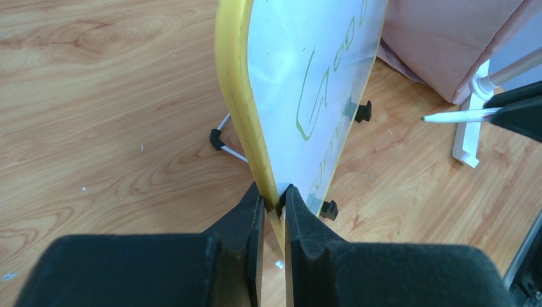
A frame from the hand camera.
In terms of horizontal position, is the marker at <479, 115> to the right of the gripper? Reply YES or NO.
YES
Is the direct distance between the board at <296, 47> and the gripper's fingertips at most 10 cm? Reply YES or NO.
YES
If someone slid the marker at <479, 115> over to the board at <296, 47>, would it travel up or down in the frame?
up
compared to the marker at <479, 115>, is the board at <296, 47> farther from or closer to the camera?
closer
